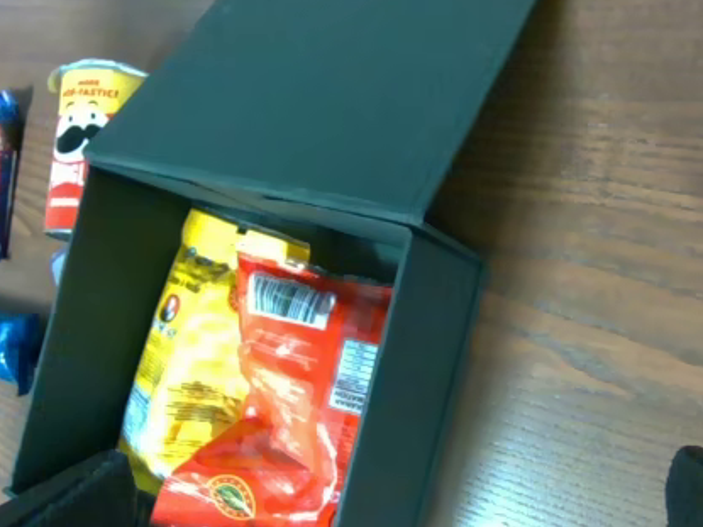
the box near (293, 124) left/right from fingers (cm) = left by 4
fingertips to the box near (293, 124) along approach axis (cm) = 18
